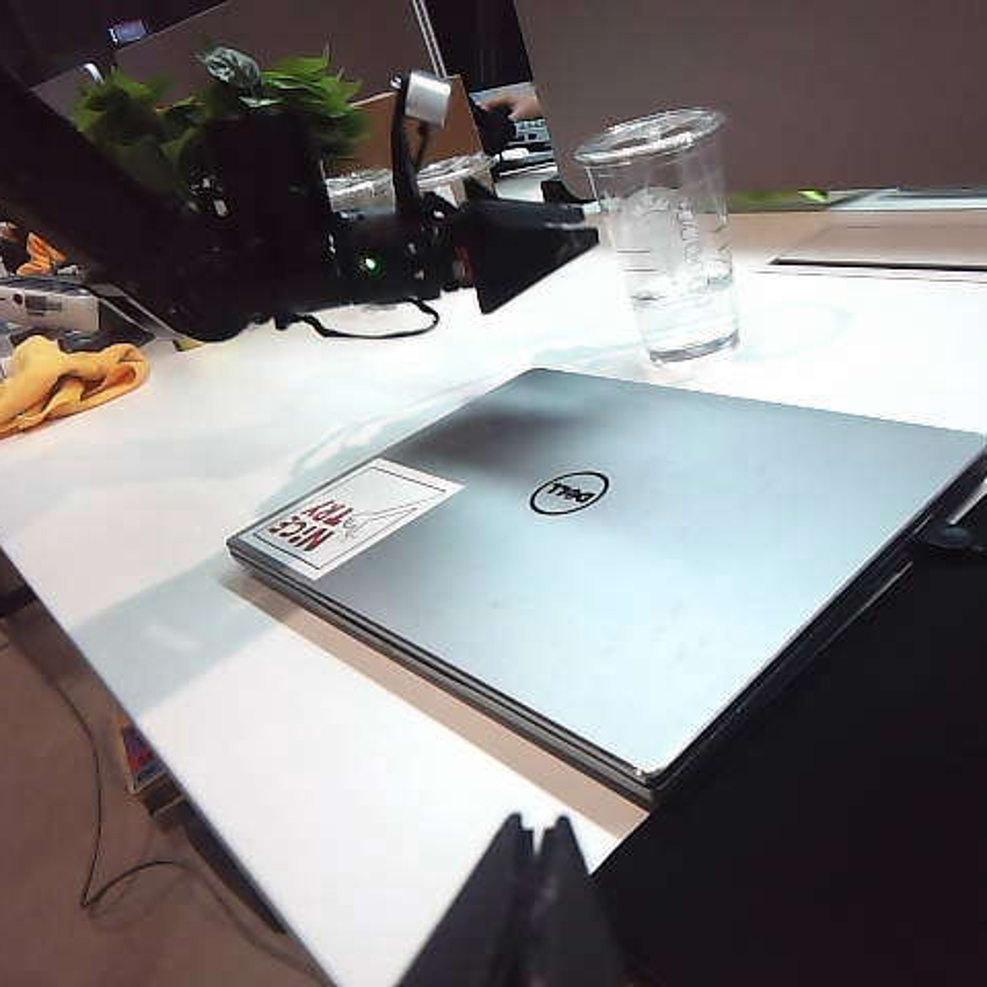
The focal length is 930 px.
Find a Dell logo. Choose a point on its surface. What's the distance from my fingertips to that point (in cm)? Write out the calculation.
Where the fingertips would meet: at (541, 854), depth ~ 9.6 cm
Dell logo: at (568, 492), depth ~ 45.5 cm
Forward = object depth - fingertip depth = 45.5 - 9.6 = 35.9 cm
Right of the fingertips ~ -2.0 cm
Down from the fingertips ~ -3.6 cm
Straight-line distance = sqrt(forward**2 + right**2 + down**2) = sqrt(35.9**2 + (-2.0)**2 + (-3.6)**2) = 36.1 cm
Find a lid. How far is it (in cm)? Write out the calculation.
Position in the image: (669, 132)
Edges: (576, 153), (724, 119)
Span in pixels = sqrt((724 - 576)**2 + (153 - 119)**2) = 152 px
Physical span ~ 9.1 cm
Distance from the camera = focal length * physical span / span in pixels = 930 * 9.1 / 152 = 55.7 cm
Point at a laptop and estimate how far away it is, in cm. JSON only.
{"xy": [609, 560], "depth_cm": 39.3}
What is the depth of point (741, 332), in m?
0.647
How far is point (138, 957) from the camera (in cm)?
125.7
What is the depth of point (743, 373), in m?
0.585
